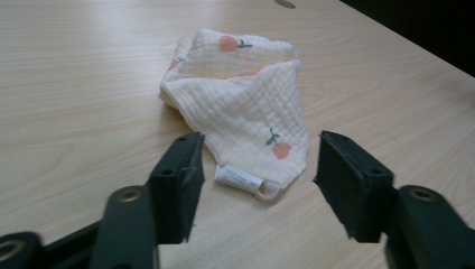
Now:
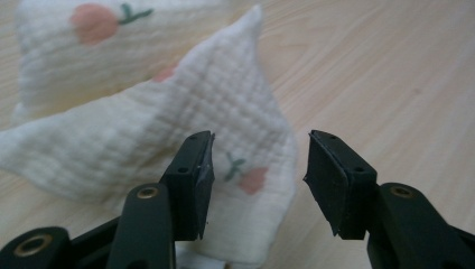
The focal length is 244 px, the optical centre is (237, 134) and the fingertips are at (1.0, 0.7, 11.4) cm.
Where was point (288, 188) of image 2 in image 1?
[302, 162]
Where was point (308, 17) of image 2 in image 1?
[324, 82]
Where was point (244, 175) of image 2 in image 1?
[277, 144]
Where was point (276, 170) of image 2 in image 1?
[295, 150]
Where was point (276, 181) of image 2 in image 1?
[295, 155]
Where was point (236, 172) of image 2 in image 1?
[273, 141]
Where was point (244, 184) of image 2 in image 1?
[276, 151]
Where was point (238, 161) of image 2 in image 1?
[275, 135]
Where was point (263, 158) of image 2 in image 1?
[289, 140]
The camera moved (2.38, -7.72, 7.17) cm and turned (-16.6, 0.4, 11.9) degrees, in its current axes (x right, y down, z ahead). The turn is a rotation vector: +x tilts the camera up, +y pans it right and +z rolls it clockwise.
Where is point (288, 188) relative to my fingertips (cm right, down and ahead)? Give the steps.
Match in image 1: (302, 162)
Lens distortion: small
Without the rotation = (302, 162) rotated by (16.6, -0.4, -11.9) degrees = (298, 77)
Shift in y = 77 − 188 = -111 px
Pixels from centre = 77 − 134 = -57 px
Depth = (focal length × move down − pixels from centre × move ahead) / shift = (244 × (-7.72) − (-57) × 7.17) / (-111) = (-1883.68 − (-408.69)) / (-111) = -1474.99 / (-111) = 13.3 cm
Right of the camera = (x − centre x) × depth / focal length = (288 − 237) × 13.3 / 244 = 2.8 cm
Down from the camera = (y − centre y) × depth / focal length = (188 − 134) × 13.3 / 244 = 2.9 cm
Offset = (right, down, depth) − fingertips = (2.8, 2.9, 13.3) − (1.0, 0.7, 11.4) = (1.8, 2.2, 1.9) cm
Between the fingers? no
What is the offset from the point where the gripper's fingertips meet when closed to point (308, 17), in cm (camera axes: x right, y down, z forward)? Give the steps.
Match in image 1: (324, 82)
Lens distortion: small
Without the rotation = (324, 82) rotated by (16.6, -0.4, -11.9) degrees = (311, -18)
Shift in y = -18 − 17 = -35 px
Pixels from centre = -18 − 134 = -152 px
Depth = (focal length × move down − pixels from centre × move ahead) / shift = (244 × (-7.72) − (-152) × 7.17) / (-35) = (-1883.68 − (-1089.84)) / (-35) = -793.84 / (-35) = 22.7 cm
Right of the camera ≈ 6.6 cm
Down from the camera ≈ -11.0 cm
Offset = (right, down, depth) − fingertips = (6.6, -11.0, 22.7) − (1.0, 0.7, 11.4) = (5.6, -11.7, 11.3) cm
Between the fingers? no
